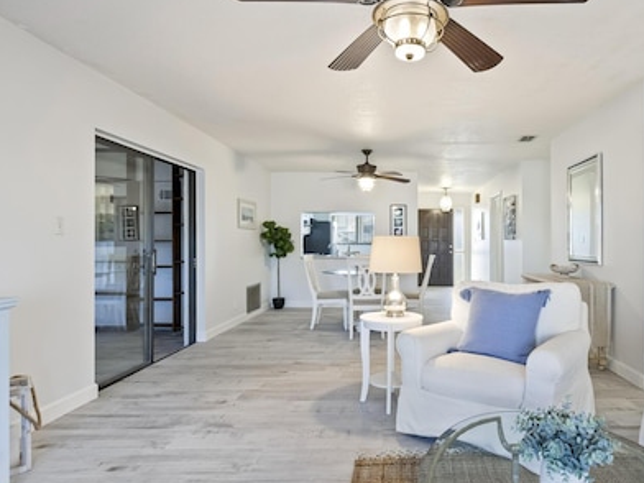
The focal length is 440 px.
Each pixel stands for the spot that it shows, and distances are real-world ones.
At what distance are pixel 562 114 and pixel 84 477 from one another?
4396 mm

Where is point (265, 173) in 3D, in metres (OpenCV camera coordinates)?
(-0.84, -1.11, 7.47)

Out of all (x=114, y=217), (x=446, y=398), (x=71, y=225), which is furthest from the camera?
(x=114, y=217)

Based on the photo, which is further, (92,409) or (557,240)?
(557,240)

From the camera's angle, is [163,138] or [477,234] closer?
[163,138]

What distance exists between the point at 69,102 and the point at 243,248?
3453 millimetres

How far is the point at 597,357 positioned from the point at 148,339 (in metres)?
4.02

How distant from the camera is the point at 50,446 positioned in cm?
273

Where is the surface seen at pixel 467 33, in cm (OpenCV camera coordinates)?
(60, -85, 172)

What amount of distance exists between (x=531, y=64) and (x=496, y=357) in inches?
76.9

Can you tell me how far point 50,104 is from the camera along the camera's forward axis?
311 cm

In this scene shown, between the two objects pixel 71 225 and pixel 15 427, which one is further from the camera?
pixel 71 225

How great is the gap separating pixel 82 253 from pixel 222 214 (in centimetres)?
241

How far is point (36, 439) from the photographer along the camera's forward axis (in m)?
2.85

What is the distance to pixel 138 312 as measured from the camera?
4299 mm

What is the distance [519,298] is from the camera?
2.43 meters

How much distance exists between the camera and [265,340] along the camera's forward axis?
514 cm

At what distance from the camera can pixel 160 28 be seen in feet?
8.80

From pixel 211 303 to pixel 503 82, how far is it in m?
3.93

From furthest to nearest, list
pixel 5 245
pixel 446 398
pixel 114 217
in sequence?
pixel 114 217, pixel 5 245, pixel 446 398

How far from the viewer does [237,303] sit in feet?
20.5

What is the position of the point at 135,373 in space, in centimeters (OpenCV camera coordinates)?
(-150, 110, 406)

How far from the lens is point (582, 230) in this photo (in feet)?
13.2
